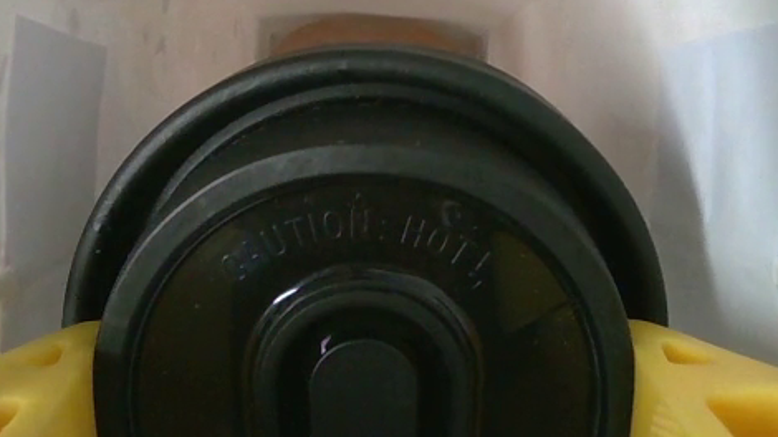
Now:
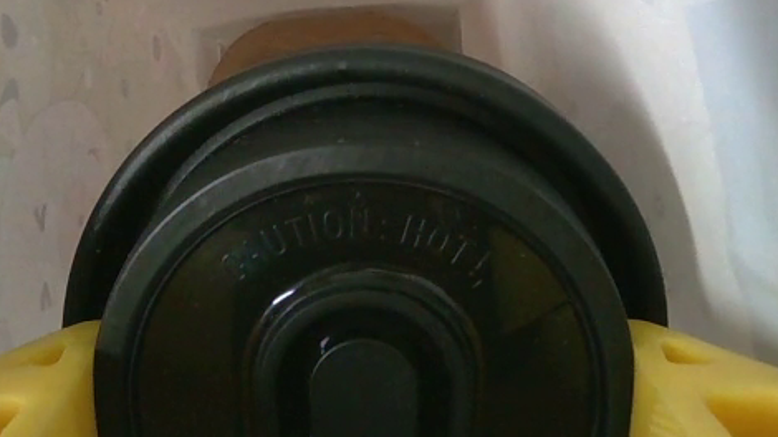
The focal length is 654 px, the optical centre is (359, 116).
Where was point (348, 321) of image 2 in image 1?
moved
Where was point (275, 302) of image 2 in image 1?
moved
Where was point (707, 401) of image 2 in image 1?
on the gripper
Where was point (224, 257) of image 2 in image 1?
moved
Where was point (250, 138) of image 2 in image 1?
on the gripper
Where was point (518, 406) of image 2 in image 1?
moved
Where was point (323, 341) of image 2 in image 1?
moved
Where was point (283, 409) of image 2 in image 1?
moved
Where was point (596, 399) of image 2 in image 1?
on the gripper
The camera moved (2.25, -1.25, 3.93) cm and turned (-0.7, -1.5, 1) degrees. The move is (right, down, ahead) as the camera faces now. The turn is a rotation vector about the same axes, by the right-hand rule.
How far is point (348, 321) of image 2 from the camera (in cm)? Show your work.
Match in image 1: it moved, so can't triangulate
Estimated depth ≈ 7.6 cm
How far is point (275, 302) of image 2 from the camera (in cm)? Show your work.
Match in image 1: it moved, so can't triangulate
Estimated depth ≈ 7.7 cm
